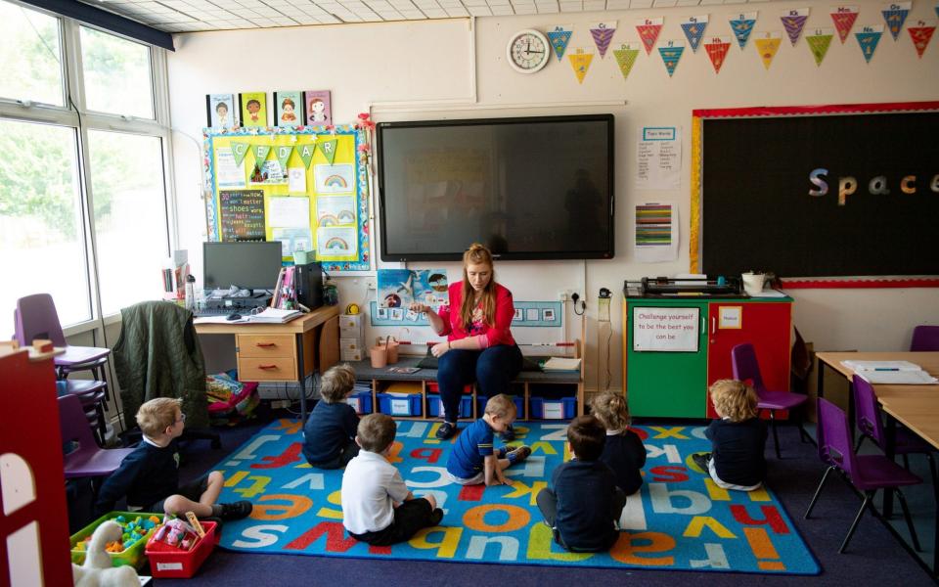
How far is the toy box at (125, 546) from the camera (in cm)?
289.5
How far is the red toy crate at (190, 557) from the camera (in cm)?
290.0
